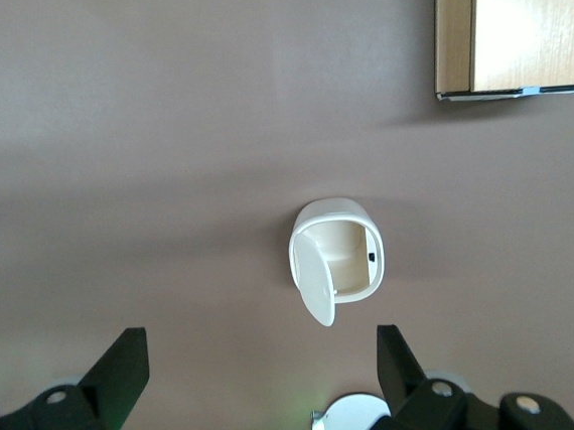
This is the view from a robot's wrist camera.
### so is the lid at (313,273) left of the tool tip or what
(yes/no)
No.

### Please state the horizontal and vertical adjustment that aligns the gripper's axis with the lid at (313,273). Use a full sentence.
The alignment correction needed for the lid at (313,273) in the gripper's own frame is 40 millimetres right and 111 millimetres down.

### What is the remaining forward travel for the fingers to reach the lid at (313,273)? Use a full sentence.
The forward distance from the fingertips along the gripper's axis to the lid at (313,273) is 370 millimetres.

